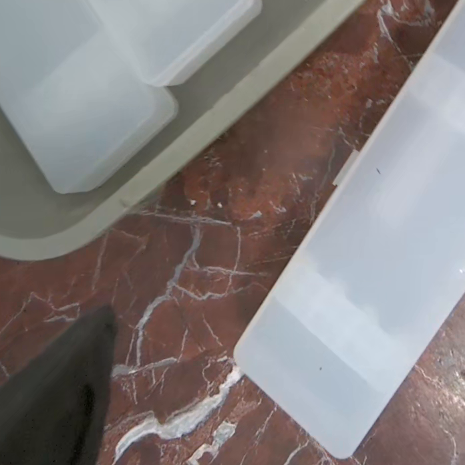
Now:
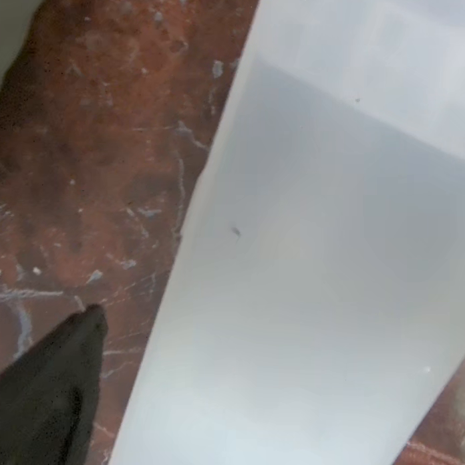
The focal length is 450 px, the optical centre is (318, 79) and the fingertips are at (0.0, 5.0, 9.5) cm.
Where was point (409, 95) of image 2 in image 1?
out of view
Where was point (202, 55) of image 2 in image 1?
[362, 94]
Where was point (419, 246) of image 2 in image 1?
out of view
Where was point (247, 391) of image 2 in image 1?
[355, 278]
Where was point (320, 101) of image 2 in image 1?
[433, 116]
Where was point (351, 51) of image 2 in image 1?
[450, 98]
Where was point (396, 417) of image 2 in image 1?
[433, 305]
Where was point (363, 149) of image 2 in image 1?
[448, 143]
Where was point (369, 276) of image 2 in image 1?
[438, 210]
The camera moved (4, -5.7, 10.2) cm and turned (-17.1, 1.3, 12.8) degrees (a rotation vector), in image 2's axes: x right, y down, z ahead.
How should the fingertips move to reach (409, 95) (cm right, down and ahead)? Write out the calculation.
In image 1: out of view, so can't triangulate
Depth ≈ 8.2 cm
Right of the camera = (x − centre x) × depth ÷ focal length = (409 − 318) × 8.2 ÷ 450 = 1.7 cm
Down from the camera = (y − centre y) × depth ÷ focal length = (95 − 79) × 8.2 ÷ 450 = 0.3 cm
Offset = (right, down, depth) − fingertips = (1.7, 0.3, 8.2) − (0.0, 5.0, 9.5) = (1.7, -4.7, -1.3) cm
Would closing now pinch that exact spot? no
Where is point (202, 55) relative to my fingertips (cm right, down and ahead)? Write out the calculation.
In image 1: (362, 94)
Lens distortion: small
Corrected for the turn = (362, 94) rotated by (17.1, -1.3, -12.8) degrees = (340, -51)
Disparity in x = 340 − 202 = 138 px
Pixels from centre = 340 − 318 = 22 px
Depth = (focal length × move right − pixels from centre × move ahead) ÷ disparity = (450 × 4 − 22 × 10.2) ÷ 138 = (1800 − 224.4) ÷ 138 = 1575.6 ÷ 138 = 11.4 cm
Right of the camera = (x − centre x) × depth ÷ focal length = (202 − 318) × 11.4 ÷ 450 = -2.9 cm
Down from the camera = (y − centre y) × depth ÷ focal length = (55 − 79) × 11.4 ÷ 450 = -0.6 cm
Offset = (right, down, depth) − fingertips = (-2.9, -0.6, 11.4) − (0.0, 5.0, 9.5) = (-2.9, -5.6, 1.9) cm
Would closing now pinch that exact spot? no
